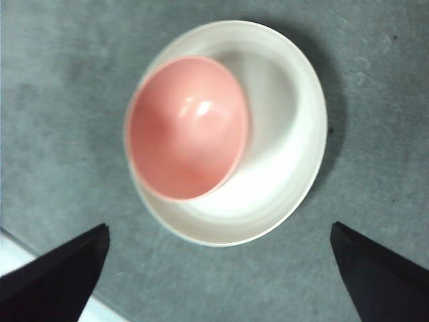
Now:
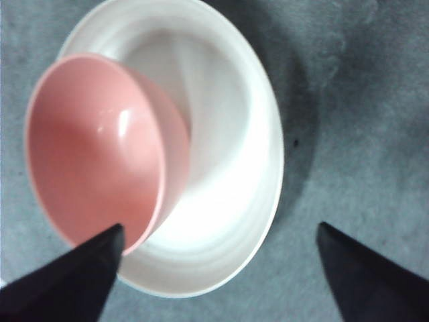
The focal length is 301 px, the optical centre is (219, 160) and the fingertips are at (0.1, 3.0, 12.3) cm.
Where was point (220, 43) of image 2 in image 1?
[281, 62]
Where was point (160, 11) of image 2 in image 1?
[238, 37]
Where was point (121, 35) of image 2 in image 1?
[203, 53]
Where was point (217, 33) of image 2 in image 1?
[281, 55]
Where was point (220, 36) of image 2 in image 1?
[282, 56]
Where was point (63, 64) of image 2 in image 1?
[173, 62]
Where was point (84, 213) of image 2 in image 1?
[162, 176]
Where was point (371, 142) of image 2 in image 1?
[385, 129]
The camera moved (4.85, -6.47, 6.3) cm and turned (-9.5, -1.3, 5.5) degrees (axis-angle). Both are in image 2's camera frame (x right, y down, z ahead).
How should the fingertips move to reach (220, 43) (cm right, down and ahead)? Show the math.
Same point in image 1: (281, 62)
Lens distortion: small
Without the rotation = (281, 62) rotated by (9.5, 1.3, -5.5) degrees = (280, -4)
Shift in x = 280 - 220 = 60 px
Pixels from centre = 280 - 219 = 61 px
Depth = (focal length · move right - pixels from centre · move ahead) / shift = (301 · 4.85 - 61 · 6.3) / 60 = (1459.85 - 384.3) / 60 = 1075.55 / 60 = 17.9 cm
Right of the camera = (x - centre x) · depth / focal length = (220 - 219) · 17.9 / 301 = 0.1 cm
Down from the camera = (y - centre y) · depth / focal length = (43 - 160) · 17.9 / 301 = -7.0 cm
From the fingertips = (right, down, depth) - fingertips = (0.1, -7.0, 17.9) - (0.1, 3.0, 12.3) = (0.0, -10.0, 5.6) cm
Is that point where the fingertips would close? no
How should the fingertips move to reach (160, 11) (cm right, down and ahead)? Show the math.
Same point in image 1: (238, 37)
Lens distortion: small
Without the rotation = (238, 37) rotated by (9.5, 1.3, -5.5) degrees = (231, -28)
Shift in x = 231 - 160 = 71 px
Pixels from centre = 231 - 219 = 12 px
Depth = (focal length · move right - pixels from centre · move ahead) / shift = (301 · 4.85 - 12 · 6.3) / 71 = (1459.85 - 75.6) / 71 = 1384.25 / 71 = 19.5 cm
Right of the camera = (x - centre x) · depth / focal length = (160 - 219) · 19.5 / 301 = -3.8 cm
Down from the camera = (y - centre y) · depth / focal length = (11 - 160) · 19.5 / 301 = -9.7 cm
From the fingertips = (right, down, depth) - fingertips = (-3.8, -9.7, 19.5) - (0.1, 3.0, 12.3) = (-3.9, -12.7, 7.2) cm
Is that point where the fingertips would close? no
